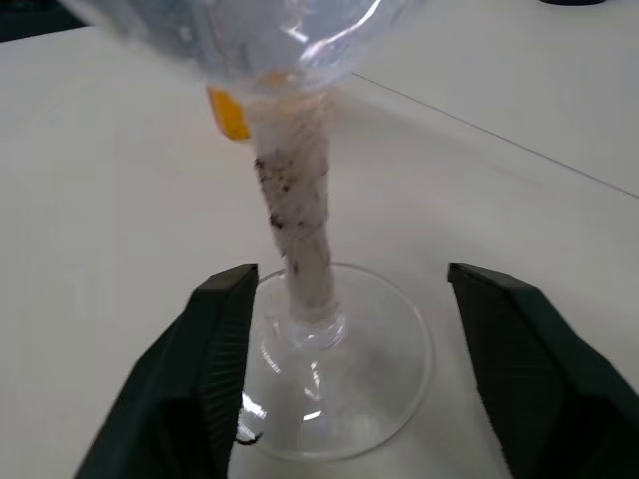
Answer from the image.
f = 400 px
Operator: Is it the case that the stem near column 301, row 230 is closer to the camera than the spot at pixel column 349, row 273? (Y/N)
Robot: Y
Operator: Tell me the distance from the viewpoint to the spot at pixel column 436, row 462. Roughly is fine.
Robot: 10 centimetres
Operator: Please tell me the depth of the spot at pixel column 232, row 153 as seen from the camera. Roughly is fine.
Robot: 22 centimetres
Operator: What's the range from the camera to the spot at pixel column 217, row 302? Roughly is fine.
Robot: 7 centimetres
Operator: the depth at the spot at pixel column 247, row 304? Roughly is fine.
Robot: 9 centimetres
